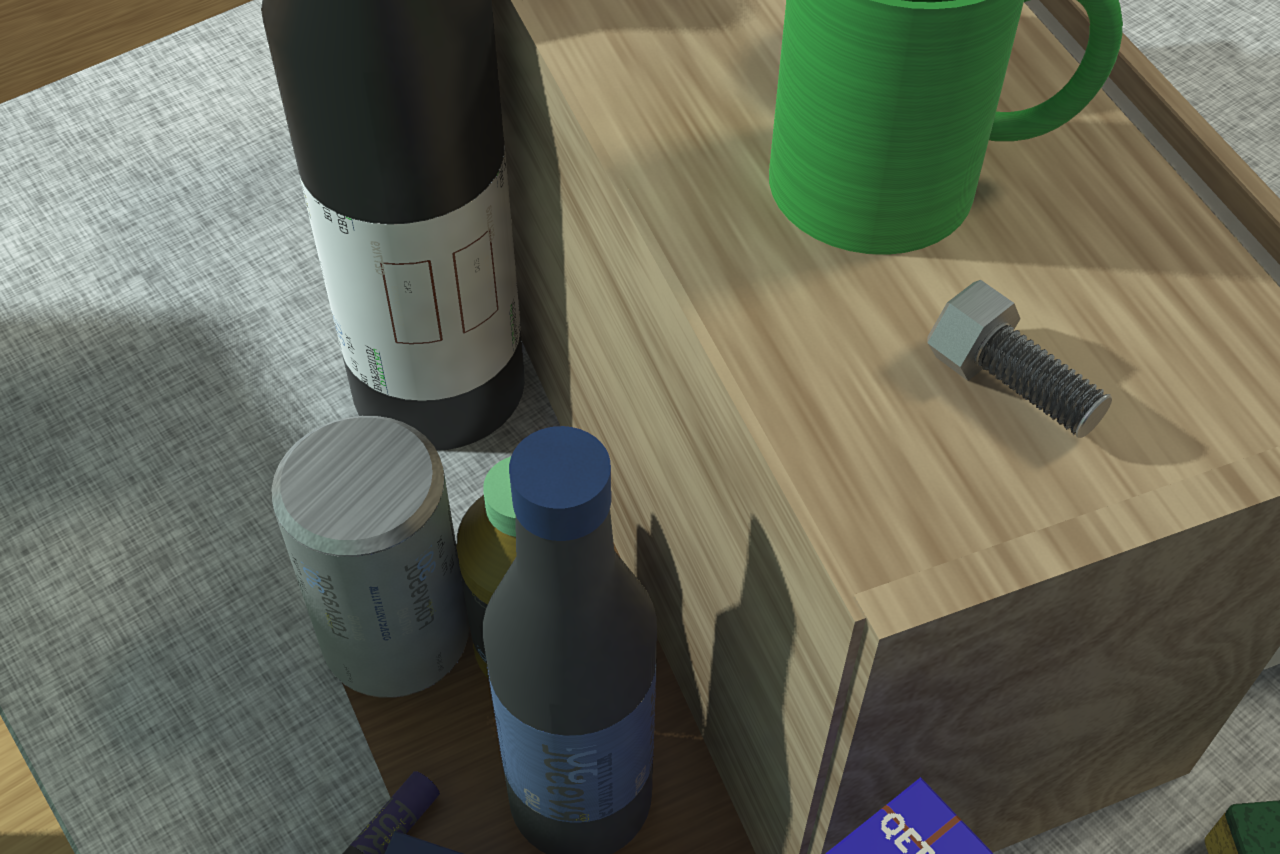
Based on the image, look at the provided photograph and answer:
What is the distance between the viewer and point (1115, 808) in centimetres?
61.2

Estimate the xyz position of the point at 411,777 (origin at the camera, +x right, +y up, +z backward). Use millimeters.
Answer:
(-94, -144, -605)

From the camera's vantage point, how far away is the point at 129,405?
2.427 ft

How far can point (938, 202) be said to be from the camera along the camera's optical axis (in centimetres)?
47.3

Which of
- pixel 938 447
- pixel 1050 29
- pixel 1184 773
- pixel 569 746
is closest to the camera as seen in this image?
pixel 938 447

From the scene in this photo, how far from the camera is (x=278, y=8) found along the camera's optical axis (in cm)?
54.6

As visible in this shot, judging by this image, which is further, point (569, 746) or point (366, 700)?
point (366, 700)

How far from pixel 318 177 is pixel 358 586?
166 mm

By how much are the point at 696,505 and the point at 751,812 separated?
5.54 inches

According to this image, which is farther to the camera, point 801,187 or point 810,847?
point 810,847

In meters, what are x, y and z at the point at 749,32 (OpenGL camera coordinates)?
(0.042, 0.150, -0.557)

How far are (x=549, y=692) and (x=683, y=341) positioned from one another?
12.4 centimetres

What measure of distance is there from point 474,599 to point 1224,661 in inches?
11.21

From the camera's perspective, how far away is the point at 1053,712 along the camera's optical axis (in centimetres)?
49.6

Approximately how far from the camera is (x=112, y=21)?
2.028 m

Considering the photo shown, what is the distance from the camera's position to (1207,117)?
87.9 cm

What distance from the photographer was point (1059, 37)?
0.782 meters
